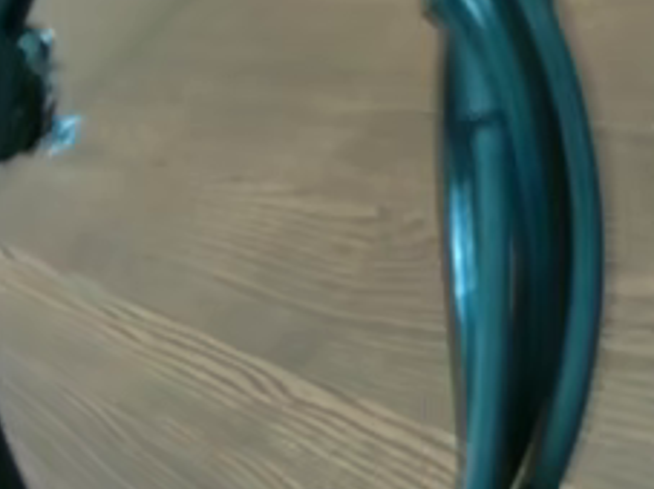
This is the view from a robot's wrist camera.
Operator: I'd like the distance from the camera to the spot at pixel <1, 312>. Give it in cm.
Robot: Roughly 76.4 centimeters from the viewpoint.
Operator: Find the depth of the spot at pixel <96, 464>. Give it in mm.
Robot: Approximately 576 millimeters.
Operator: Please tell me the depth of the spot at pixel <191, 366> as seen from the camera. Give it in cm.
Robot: I'd say 59.0 centimeters.
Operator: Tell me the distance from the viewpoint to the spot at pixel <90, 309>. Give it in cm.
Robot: 70.0 centimeters or so.
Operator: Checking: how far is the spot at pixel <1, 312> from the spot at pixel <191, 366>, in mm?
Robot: They're about 243 millimeters apart.
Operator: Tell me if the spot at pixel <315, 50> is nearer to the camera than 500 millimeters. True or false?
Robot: False.
